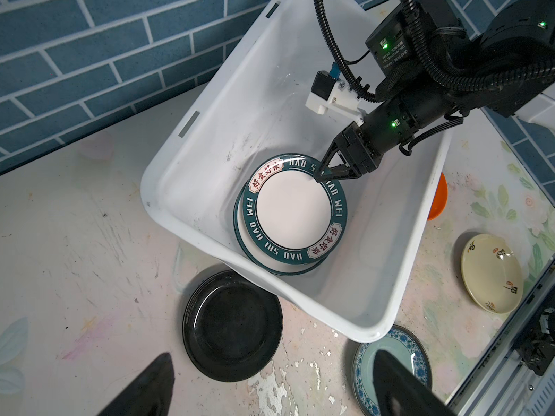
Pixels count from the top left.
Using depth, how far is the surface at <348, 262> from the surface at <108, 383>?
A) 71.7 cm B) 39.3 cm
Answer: B) 39.3 cm
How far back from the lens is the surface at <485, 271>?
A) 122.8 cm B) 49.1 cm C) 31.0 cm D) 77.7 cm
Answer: B) 49.1 cm
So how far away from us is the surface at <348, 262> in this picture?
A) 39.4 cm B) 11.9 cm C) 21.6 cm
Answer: A) 39.4 cm
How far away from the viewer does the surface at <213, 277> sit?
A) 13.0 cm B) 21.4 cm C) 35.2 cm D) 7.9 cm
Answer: C) 35.2 cm
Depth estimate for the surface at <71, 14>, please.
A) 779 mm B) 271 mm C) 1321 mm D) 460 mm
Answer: B) 271 mm
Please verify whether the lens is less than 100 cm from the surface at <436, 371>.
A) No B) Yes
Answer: B) Yes
